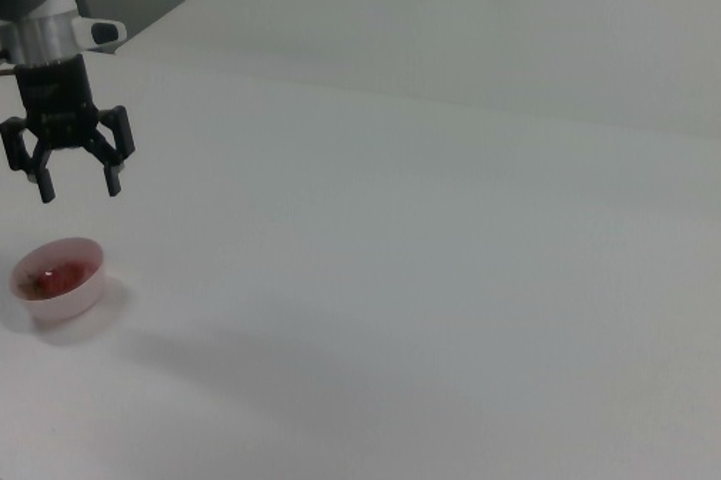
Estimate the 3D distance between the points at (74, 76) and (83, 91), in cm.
2.1
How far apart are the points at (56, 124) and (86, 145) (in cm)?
4.2
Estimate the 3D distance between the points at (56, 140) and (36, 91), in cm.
7.0
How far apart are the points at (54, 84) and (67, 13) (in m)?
0.080
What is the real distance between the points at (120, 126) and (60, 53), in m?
0.106
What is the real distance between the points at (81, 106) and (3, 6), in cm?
17.6
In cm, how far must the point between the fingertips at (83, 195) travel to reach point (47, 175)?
4.8
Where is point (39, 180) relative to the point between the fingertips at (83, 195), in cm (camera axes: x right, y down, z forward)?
-4.7, -2.0, -1.6
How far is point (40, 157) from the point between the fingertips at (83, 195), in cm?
6.9
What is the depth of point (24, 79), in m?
0.956
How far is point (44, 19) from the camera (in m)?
0.930
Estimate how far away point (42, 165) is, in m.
1.026
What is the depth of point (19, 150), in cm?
101.1
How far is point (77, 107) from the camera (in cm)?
98.7
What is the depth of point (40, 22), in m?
0.928
